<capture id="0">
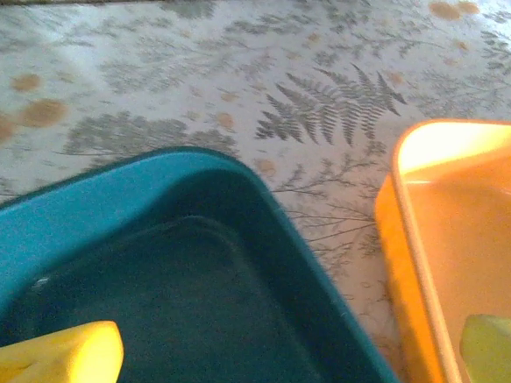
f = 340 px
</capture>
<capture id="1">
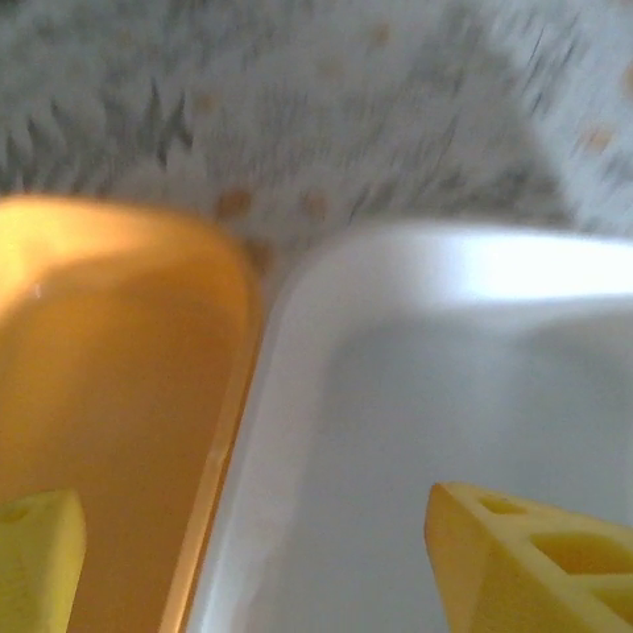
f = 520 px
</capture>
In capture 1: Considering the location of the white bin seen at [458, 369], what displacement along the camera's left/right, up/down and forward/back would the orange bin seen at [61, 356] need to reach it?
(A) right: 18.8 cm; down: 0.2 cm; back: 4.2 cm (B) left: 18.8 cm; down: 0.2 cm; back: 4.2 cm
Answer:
(A) right: 18.8 cm; down: 0.2 cm; back: 4.2 cm
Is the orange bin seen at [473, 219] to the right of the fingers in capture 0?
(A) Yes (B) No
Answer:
(A) Yes
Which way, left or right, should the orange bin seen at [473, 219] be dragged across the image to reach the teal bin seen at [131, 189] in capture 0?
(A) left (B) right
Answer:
(A) left
